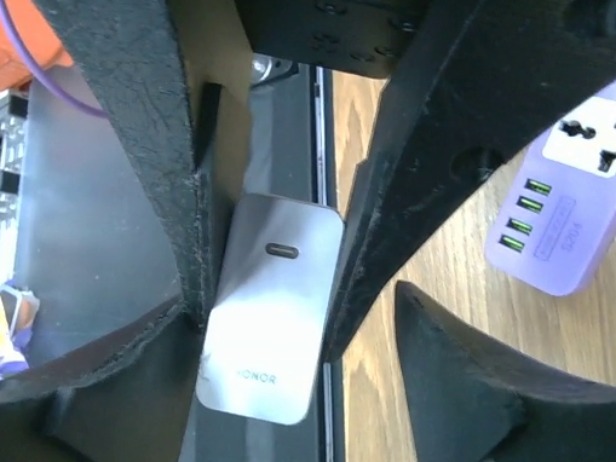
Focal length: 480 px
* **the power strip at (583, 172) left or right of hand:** right
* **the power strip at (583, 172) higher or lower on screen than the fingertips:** higher
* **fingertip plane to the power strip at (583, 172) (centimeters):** 8.3
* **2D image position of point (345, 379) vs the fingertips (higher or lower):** lower
